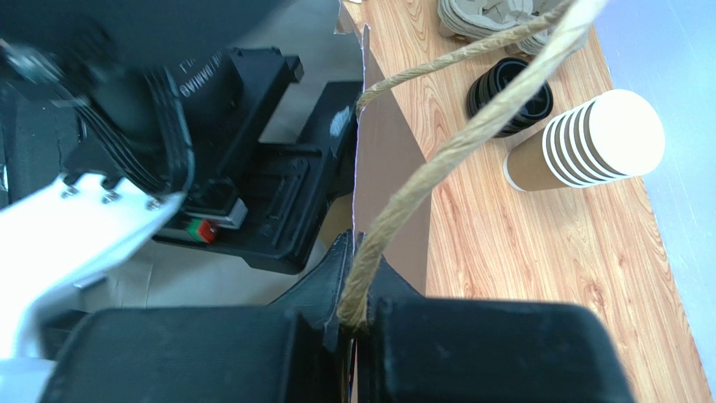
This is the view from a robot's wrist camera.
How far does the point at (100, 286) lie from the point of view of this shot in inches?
4.3 inches
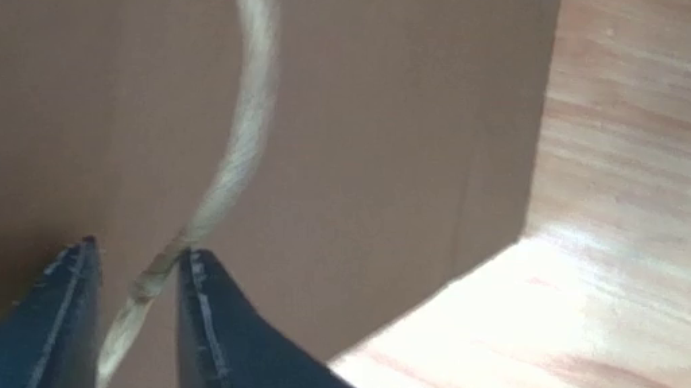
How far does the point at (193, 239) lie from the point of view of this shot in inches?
7.3 inches
